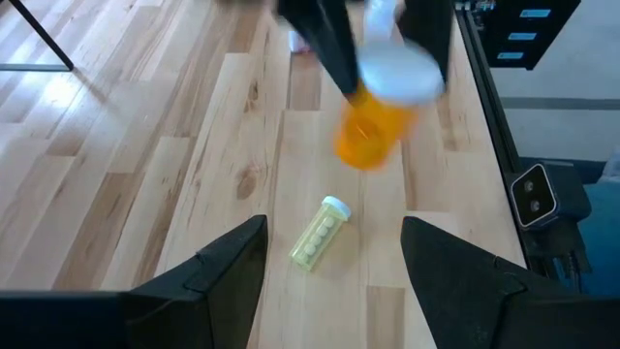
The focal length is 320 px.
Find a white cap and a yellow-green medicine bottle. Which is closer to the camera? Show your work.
White cap: at (399, 68), depth ≈ 15.5 cm
Yellow-green medicine bottle: at (332, 216), depth ≈ 29.0 cm
Compare the depths: 15.5 < 29.0
Closer: white cap
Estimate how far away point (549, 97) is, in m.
1.487
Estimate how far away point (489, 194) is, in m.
0.294
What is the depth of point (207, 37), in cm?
43.9
